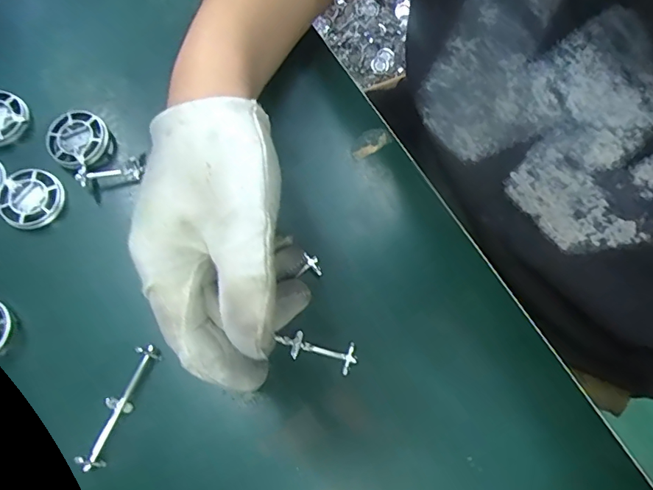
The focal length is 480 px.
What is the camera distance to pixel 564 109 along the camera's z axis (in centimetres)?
31.3

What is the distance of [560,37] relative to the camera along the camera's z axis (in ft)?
0.95

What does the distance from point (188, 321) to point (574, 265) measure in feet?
0.92

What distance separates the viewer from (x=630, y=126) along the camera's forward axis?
28.4cm

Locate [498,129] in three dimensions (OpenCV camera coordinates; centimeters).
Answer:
(12.3, -8.4, 35.1)

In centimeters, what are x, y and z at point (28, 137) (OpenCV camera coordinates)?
(-20.8, -7.5, 32.8)

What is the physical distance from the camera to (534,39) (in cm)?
30.6

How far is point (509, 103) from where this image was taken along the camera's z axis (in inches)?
13.36

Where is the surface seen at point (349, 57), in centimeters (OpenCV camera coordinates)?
(5.5, -46.0, 118.8)

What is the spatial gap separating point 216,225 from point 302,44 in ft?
0.56

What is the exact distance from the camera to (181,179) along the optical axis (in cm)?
20.3

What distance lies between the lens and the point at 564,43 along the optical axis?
29.1cm

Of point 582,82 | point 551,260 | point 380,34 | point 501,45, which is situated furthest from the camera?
point 380,34

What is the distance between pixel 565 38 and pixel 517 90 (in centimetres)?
4.7

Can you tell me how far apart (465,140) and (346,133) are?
0.10 metres

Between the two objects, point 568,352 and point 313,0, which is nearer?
point 313,0

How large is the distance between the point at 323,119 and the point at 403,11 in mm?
1097

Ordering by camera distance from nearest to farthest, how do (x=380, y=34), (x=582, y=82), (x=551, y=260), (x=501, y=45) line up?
(x=582, y=82) → (x=501, y=45) → (x=551, y=260) → (x=380, y=34)

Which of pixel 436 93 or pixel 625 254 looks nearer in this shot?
pixel 625 254

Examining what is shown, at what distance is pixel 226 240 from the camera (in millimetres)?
200

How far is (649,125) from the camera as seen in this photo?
0.27 metres

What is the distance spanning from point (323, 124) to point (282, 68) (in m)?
0.04

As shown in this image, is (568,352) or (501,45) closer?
(501,45)
